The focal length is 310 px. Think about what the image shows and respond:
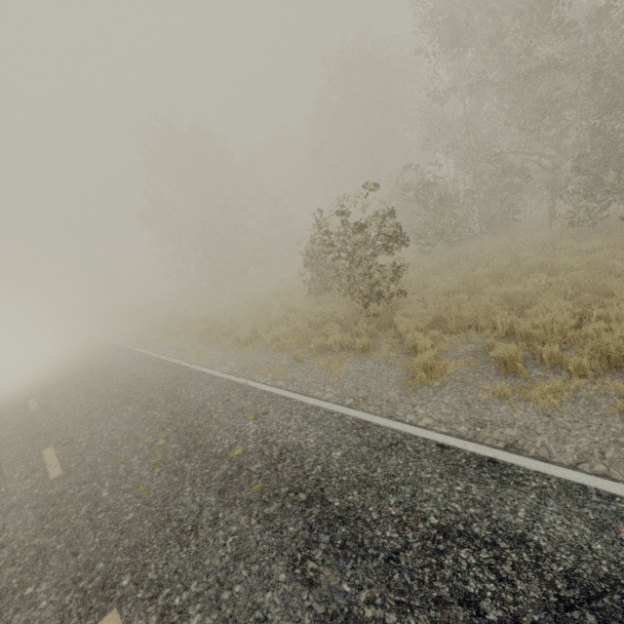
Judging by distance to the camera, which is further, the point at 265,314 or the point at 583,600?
the point at 265,314

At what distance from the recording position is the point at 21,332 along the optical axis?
33156mm

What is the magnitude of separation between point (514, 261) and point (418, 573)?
12.3 meters

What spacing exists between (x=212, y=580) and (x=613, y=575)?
3338 millimetres

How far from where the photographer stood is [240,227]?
24406 mm

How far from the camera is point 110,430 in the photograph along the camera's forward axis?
652cm

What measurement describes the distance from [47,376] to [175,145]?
22219 mm

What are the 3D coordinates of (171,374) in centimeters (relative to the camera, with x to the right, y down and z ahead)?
(-409, 183, 906)

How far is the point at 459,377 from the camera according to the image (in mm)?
5621

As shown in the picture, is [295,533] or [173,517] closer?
[295,533]

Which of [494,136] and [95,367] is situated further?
[494,136]

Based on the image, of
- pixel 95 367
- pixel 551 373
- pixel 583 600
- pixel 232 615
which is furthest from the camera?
pixel 95 367

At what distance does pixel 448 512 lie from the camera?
3.10m

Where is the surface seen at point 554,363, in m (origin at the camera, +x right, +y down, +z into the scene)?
(4.14, 0.87, 5.33)

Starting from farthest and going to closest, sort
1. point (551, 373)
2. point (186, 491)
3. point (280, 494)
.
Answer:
point (551, 373), point (186, 491), point (280, 494)

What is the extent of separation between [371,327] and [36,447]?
814cm

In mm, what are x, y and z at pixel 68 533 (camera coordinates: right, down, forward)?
(-3143, 2866, 4031)

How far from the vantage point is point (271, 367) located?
7895mm

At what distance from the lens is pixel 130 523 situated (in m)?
3.95

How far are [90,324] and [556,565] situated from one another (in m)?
32.2

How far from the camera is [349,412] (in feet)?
17.0

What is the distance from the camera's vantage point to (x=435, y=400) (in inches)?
204
